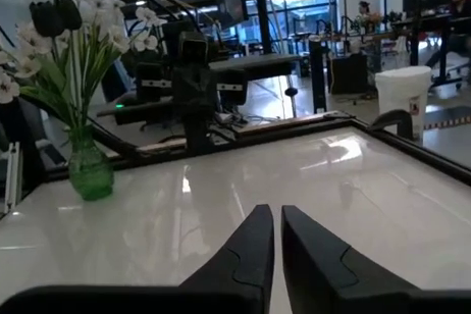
On which side should I place a label so it stays clear of the dark bud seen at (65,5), right or left?
right
To tow the dark bud closer to the centre of the photo, which side of it should the rope be tied to, left or right?
right
